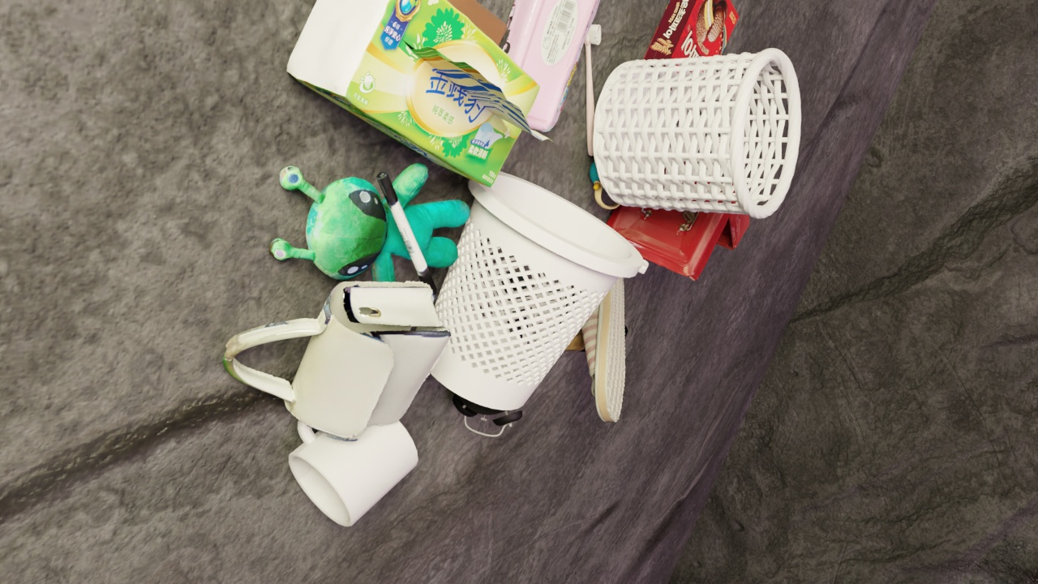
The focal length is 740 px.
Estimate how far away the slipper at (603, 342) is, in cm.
108.0
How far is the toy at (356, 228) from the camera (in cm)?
65.0
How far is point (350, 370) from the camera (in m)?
0.60
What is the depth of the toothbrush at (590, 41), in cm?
88.9
